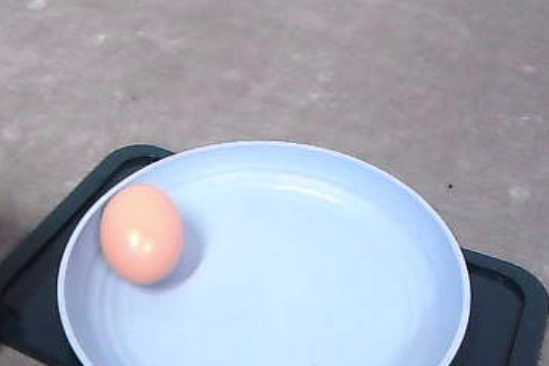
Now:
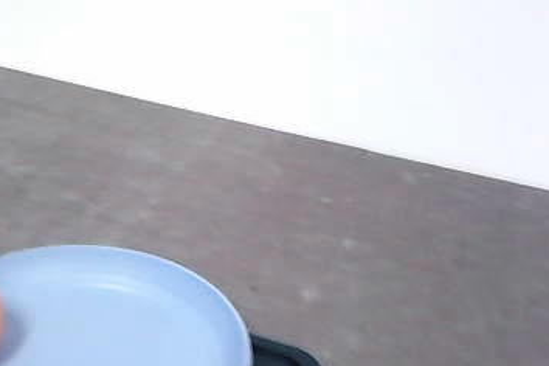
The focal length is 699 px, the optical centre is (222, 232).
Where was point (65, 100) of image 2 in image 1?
out of view
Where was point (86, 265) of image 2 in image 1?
[264, 165]
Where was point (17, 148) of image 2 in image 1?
[168, 17]
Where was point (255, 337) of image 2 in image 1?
[463, 251]
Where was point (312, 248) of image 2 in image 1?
[517, 134]
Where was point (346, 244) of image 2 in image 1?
out of view
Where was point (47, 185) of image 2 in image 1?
[205, 62]
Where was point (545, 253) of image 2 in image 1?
out of view
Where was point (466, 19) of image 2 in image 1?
out of view
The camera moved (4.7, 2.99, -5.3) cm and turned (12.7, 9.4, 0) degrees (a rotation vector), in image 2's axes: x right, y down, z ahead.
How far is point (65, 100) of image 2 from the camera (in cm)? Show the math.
Same point in image 1: out of view, so can't triangulate
Depth by eye ≈ 75.3 cm
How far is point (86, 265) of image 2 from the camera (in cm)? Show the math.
Same point in image 1: (264, 165)
Lens distortion: small
Without the rotation = (264, 165) rotated by (-12.7, -9.4, 0) degrees = (148, 321)
Disparity in x = 148 - 86 = 62 px
Pixels from centre = 148 - 222 = -74 px
Depth = (focal length × move right - pixels from centre × move ahead) / disparity = (699 × 4.7 - (-74) × (-5.3)) / 62 = (3285.3 - 392.2) / 62 = 2893.1 / 62 = 46.7 cm
